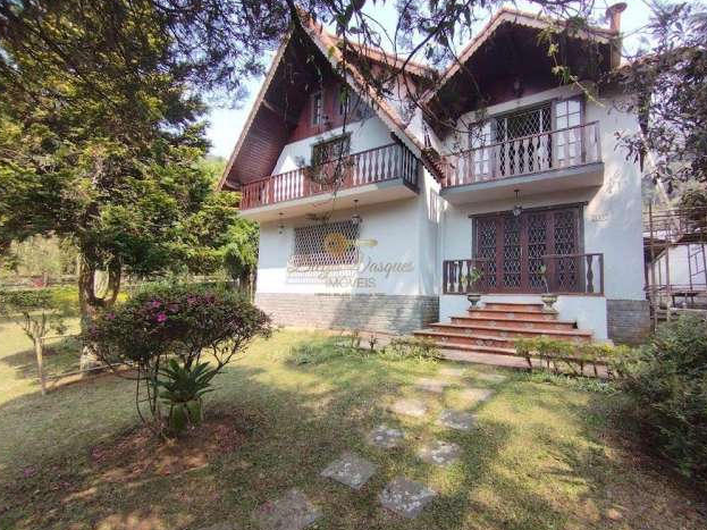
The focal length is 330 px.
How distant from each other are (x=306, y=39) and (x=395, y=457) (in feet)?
11.7

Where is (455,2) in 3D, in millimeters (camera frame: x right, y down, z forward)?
(703, -1805, 2284)

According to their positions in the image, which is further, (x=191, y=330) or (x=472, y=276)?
(x=472, y=276)

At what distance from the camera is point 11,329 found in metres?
12.1

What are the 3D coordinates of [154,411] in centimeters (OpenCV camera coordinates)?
(-188, 138, 312)

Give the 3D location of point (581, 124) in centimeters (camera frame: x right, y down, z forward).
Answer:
(504, -311, 737)

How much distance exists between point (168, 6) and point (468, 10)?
2.44 metres

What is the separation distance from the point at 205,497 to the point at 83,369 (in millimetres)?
5094

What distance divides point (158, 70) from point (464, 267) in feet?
24.4

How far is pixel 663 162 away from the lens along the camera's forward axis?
209 inches

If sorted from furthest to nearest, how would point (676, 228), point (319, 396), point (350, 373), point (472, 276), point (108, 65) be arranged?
point (676, 228)
point (472, 276)
point (350, 373)
point (319, 396)
point (108, 65)

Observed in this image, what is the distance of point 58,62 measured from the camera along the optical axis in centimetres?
268

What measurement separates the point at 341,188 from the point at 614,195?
6294 mm

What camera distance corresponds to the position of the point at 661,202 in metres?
13.9

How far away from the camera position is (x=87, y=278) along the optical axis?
6.19 metres

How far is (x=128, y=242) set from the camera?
553 cm

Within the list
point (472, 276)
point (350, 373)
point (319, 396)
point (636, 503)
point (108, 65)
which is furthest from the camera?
point (472, 276)

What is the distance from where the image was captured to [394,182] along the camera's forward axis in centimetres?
806

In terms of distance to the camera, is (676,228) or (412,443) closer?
(412,443)

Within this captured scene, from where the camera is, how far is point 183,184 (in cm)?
604

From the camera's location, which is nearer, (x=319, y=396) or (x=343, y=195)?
(x=319, y=396)

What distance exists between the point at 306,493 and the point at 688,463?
2.52m

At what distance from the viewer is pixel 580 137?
723 centimetres
